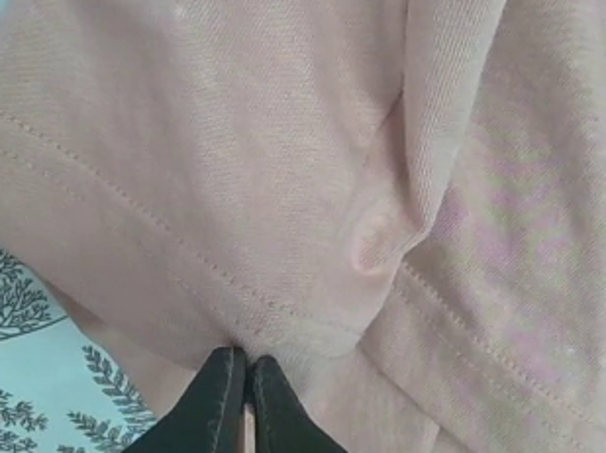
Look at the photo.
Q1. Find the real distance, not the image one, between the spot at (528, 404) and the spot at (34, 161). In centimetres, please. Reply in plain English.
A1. Measured in 3D, the distance from the spot at (528, 404) to the spot at (34, 161) is 13.0 cm.

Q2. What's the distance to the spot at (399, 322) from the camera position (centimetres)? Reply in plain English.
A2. Seen from the camera, the spot at (399, 322) lies at a depth of 19.9 cm.

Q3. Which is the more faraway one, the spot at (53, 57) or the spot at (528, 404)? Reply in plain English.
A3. In terms of distance to the camera, between the spot at (53, 57) and the spot at (528, 404) the larger belongs to the spot at (528, 404).

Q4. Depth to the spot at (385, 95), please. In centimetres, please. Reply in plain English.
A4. The distance between the lens and the spot at (385, 95) is 15.5 cm.

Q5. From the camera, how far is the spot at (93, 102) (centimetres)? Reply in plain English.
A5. Measured from the camera, the spot at (93, 102) is 15.0 cm away.

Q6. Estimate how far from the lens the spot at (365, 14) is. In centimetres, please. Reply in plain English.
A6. Seen from the camera, the spot at (365, 14) lies at a depth of 15.2 cm.

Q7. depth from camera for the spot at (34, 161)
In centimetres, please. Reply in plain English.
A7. The distance between the lens and the spot at (34, 161) is 15.5 cm.

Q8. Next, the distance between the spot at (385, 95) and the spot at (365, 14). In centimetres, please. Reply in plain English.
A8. Measured point to point, the spot at (385, 95) and the spot at (365, 14) are 1.6 cm apart.

